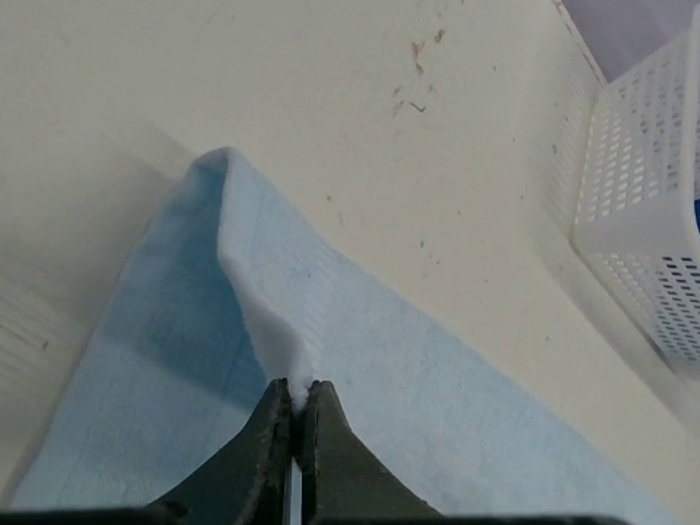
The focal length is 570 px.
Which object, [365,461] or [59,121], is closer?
[365,461]

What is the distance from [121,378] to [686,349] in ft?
1.755

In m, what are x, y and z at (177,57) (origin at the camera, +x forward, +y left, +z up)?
(0.256, 0.077, 0.091)

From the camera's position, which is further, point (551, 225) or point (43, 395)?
point (551, 225)

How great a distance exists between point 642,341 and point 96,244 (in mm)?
539

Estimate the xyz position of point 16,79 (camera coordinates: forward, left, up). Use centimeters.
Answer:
(20.7, 12.2, 6.7)

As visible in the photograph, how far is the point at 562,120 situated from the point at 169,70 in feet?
1.258

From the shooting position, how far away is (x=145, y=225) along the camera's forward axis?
23.2cm

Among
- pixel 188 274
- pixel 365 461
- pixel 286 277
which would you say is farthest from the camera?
pixel 286 277

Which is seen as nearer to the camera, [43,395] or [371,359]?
[43,395]

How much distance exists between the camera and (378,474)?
8.4 cm

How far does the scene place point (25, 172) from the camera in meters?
0.204

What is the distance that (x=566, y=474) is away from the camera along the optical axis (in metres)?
0.434

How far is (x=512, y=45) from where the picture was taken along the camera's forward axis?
0.476m

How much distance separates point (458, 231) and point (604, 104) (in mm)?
277

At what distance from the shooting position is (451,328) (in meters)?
0.362

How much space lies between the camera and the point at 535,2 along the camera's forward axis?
519mm

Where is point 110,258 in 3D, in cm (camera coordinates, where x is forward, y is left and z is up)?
(22.0, 9.4, 0.1)

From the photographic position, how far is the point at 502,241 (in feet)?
1.374

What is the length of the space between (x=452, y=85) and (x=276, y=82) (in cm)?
16.0

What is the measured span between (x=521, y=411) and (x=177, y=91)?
310 millimetres

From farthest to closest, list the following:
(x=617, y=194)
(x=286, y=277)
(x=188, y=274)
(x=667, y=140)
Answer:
(x=617, y=194)
(x=667, y=140)
(x=286, y=277)
(x=188, y=274)

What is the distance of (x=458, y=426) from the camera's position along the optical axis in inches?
13.89
